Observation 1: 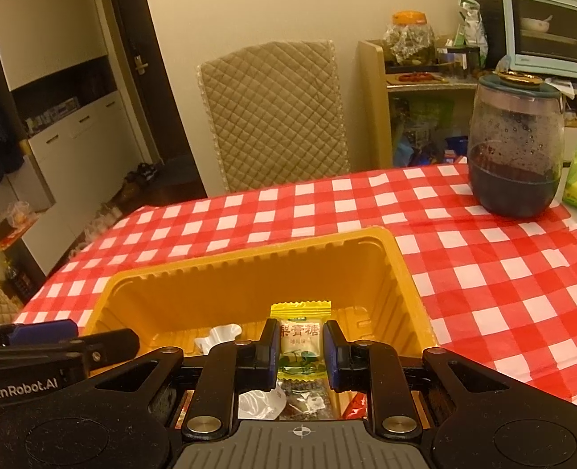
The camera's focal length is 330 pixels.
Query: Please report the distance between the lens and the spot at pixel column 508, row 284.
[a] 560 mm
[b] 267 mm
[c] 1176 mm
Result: b
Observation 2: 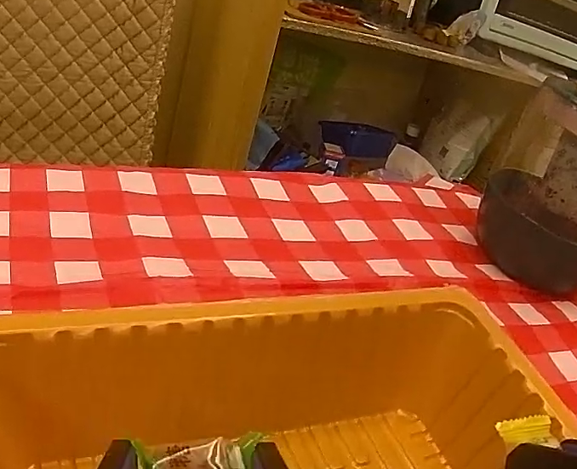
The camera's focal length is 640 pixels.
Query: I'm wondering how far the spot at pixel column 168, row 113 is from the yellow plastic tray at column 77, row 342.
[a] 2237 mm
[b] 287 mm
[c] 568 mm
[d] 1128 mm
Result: d
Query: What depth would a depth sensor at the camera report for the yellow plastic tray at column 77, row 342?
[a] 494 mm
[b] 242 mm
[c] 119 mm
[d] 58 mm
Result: b
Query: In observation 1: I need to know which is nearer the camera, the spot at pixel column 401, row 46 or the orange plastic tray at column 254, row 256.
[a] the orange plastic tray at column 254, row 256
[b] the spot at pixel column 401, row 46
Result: a
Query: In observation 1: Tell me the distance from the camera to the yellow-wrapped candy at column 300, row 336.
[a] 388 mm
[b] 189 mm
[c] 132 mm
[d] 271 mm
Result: c
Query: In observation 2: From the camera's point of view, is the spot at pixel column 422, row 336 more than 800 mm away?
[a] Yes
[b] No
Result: b
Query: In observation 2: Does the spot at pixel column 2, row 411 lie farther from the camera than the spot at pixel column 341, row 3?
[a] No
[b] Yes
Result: a
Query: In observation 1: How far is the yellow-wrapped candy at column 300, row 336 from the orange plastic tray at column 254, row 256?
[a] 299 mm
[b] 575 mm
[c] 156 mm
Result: c
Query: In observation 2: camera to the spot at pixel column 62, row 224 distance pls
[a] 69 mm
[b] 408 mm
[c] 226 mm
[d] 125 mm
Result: b
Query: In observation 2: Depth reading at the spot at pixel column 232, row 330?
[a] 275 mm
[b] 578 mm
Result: a
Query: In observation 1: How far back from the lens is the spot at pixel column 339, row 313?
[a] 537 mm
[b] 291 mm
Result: b
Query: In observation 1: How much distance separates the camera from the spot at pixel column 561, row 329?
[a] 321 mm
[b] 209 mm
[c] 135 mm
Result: b
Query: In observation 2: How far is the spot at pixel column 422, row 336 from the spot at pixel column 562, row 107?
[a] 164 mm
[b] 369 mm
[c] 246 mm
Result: c
